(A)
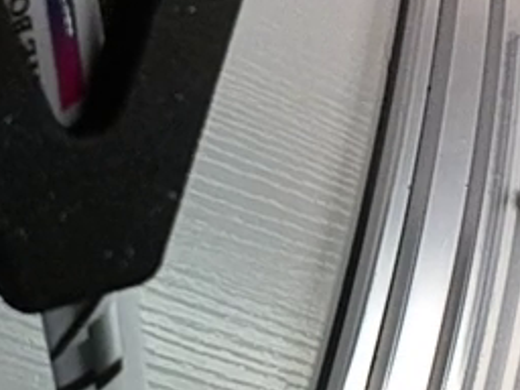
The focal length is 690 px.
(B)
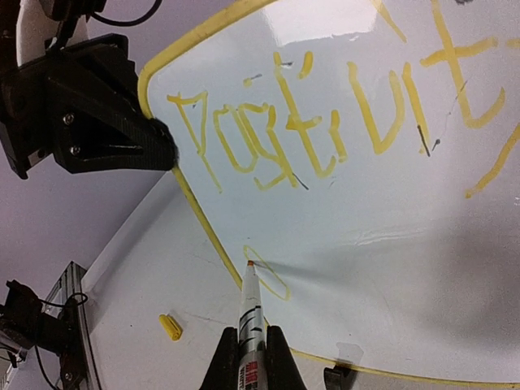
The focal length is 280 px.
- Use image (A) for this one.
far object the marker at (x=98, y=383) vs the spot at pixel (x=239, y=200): the spot at pixel (x=239, y=200)
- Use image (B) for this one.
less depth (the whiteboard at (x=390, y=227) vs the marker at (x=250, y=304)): the whiteboard
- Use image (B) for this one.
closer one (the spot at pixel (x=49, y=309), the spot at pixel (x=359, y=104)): the spot at pixel (x=359, y=104)
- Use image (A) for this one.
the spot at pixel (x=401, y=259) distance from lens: 26.7 centimetres
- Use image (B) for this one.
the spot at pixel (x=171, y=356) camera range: 27.1 centimetres
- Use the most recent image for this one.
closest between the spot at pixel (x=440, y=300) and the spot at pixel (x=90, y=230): the spot at pixel (x=440, y=300)
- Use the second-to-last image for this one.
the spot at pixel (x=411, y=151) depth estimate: 27.6 centimetres
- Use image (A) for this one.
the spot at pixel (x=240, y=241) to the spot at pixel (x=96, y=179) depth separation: 18.9 centimetres
